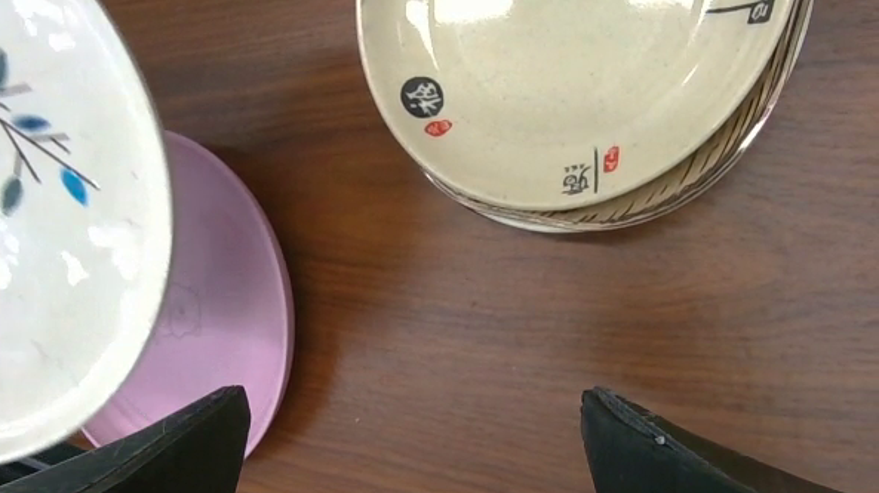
Operator: Quick check: if the gripper pushes 0.1 m straight ahead, do the fingertips stop short of the tan plate located at (692,178)? (yes/no)
Robot: no
Operator: From the camera's view, to reach the tan plate located at (692,178), which way must the pink plate located at (224,323) travel horizontally?
Robot: right
Operator: which way does the tan plate located at (692,178) move in the image to get to the pink plate located at (224,323), up or down?
Robot: down
Operator: In camera depth, does carrying the pink plate located at (224,323) to the tan plate located at (692,178) take it farther from the lens or closer to the lens?
Robot: closer
